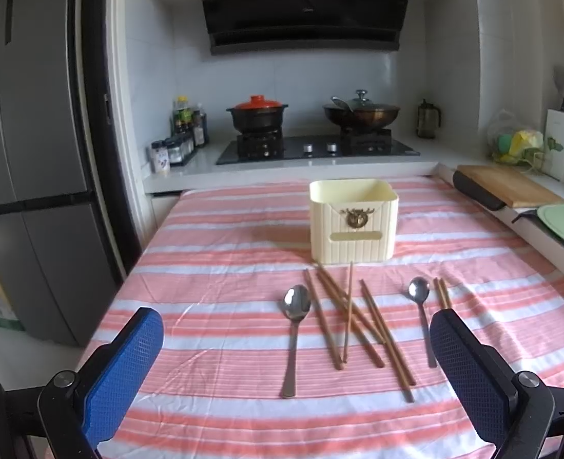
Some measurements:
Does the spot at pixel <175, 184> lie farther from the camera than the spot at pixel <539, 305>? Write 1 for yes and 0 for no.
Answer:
1
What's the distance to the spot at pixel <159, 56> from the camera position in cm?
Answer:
Close to 110.6 centimetres.
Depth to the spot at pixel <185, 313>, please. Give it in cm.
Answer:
That's 47.8 centimetres.
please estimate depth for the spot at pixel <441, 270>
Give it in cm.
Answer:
The spot at pixel <441, 270> sits about 52.9 centimetres away.
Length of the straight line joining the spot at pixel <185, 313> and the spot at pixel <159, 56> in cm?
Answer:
It comes to 111.1 centimetres.
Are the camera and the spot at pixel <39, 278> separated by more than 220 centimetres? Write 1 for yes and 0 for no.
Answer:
0
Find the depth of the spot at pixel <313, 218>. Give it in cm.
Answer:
55.8 centimetres from the camera.
